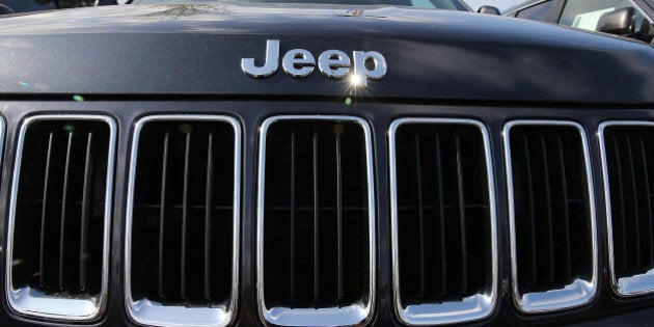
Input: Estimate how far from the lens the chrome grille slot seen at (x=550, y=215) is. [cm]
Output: Depth: 94.6 cm.
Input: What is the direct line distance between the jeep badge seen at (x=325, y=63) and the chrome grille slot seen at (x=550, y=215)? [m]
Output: It comes to 0.294 m.
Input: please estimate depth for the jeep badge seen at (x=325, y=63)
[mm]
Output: It's roughly 919 mm from the lens.
